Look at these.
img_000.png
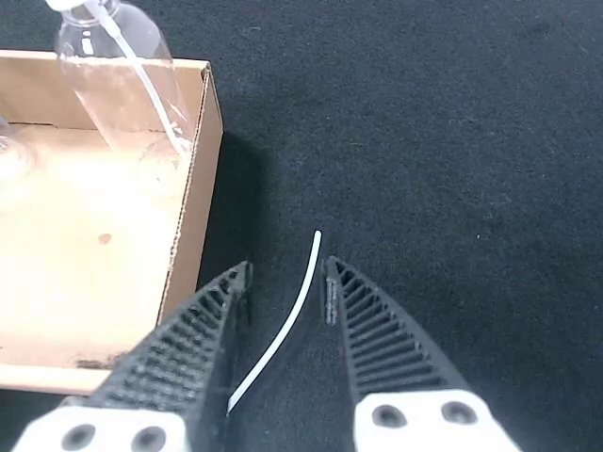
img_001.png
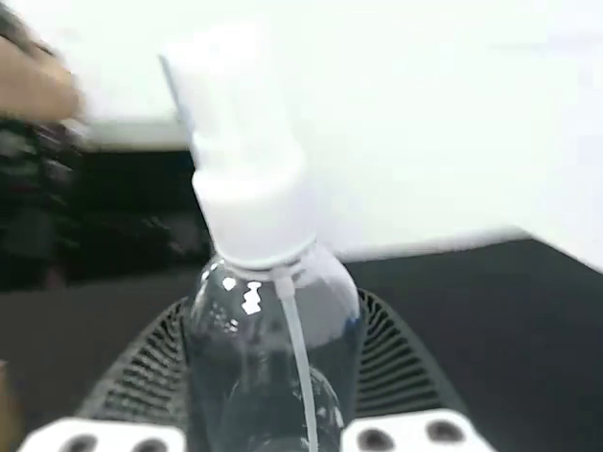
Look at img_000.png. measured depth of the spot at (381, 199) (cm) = 22.7
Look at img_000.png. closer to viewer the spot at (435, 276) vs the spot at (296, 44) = spot at (435, 276)
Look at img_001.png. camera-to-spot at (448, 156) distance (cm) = 71.5
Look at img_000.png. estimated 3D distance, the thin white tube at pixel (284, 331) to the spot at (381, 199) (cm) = 8.6
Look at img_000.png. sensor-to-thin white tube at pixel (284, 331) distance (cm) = 19.8
